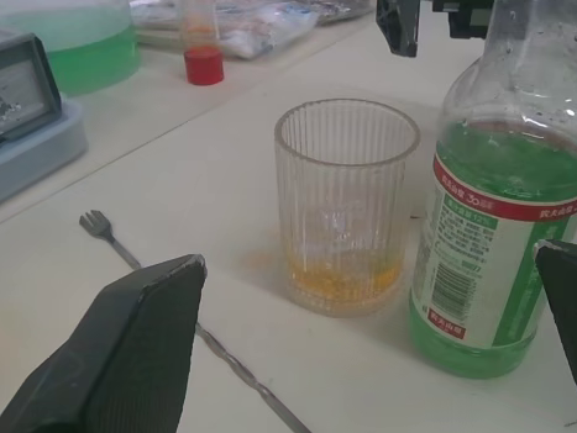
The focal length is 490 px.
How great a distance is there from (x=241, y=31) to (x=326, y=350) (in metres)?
0.404

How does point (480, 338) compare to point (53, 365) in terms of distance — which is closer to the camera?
point (53, 365)

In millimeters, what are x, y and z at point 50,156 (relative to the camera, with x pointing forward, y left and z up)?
(367, 173, 44)

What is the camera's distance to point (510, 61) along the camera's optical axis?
0.157 metres

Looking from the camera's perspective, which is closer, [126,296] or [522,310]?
[126,296]

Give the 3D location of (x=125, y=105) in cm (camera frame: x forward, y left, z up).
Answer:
(47.3, 15.3, 10.5)

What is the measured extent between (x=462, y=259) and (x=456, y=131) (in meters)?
0.051

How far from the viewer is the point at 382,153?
25.0 cm

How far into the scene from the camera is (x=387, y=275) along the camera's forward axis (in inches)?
9.87

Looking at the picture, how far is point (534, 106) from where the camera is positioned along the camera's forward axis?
0.158 m

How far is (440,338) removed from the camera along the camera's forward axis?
215 millimetres

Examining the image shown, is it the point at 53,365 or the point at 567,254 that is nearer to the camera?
the point at 53,365

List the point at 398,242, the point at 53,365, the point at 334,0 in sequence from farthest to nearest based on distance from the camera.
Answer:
1. the point at 334,0
2. the point at 398,242
3. the point at 53,365

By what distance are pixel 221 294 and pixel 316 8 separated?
46.0 cm

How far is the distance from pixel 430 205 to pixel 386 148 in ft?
0.186

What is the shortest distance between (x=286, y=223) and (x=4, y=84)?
231mm

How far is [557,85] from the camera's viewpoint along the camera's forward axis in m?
0.154

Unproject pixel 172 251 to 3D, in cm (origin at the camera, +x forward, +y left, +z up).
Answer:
(30.1, 7.0, -2.1)

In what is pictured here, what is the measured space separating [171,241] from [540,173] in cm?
21.9

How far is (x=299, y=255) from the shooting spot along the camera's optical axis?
9.70 inches

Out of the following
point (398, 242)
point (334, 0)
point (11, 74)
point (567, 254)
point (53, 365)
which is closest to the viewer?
point (53, 365)

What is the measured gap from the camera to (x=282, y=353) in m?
0.236

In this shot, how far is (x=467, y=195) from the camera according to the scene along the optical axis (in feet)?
0.574
